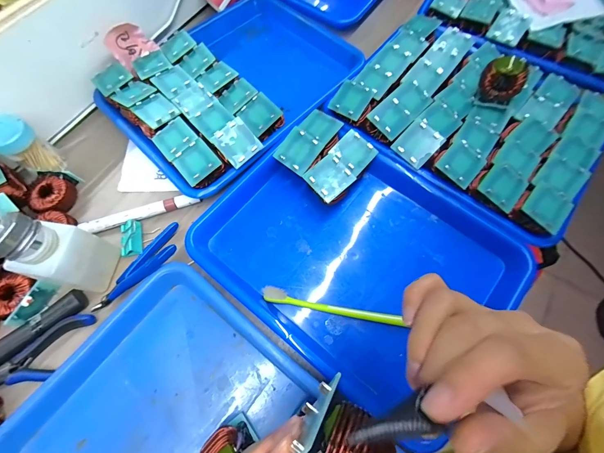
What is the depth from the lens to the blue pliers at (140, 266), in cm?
33.7
